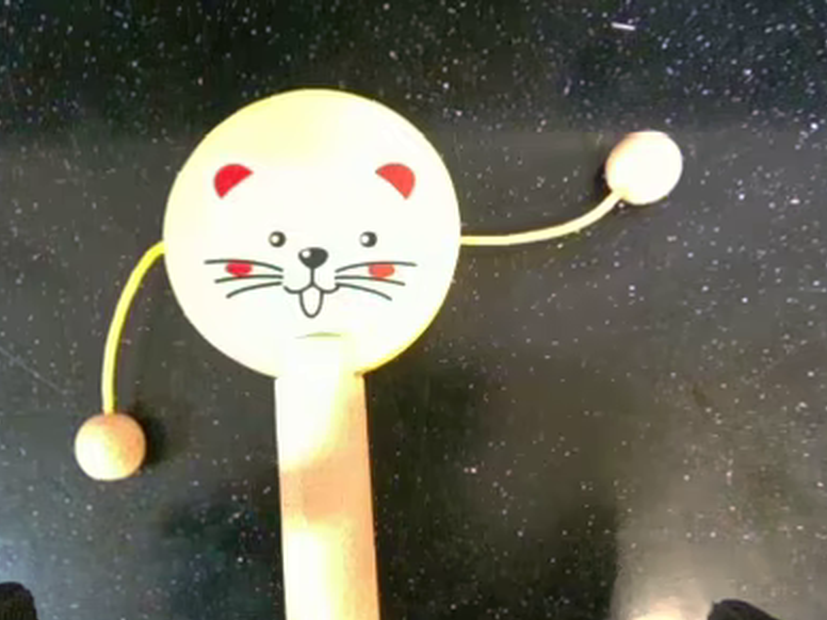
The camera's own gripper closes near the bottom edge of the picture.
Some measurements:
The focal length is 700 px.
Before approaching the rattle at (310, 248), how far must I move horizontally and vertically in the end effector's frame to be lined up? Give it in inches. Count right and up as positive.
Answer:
(-0.4, 1.6)
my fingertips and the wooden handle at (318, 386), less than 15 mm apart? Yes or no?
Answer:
No.
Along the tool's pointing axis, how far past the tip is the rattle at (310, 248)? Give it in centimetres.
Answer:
4.0
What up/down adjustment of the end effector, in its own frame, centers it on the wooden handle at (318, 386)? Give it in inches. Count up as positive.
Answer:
0.8
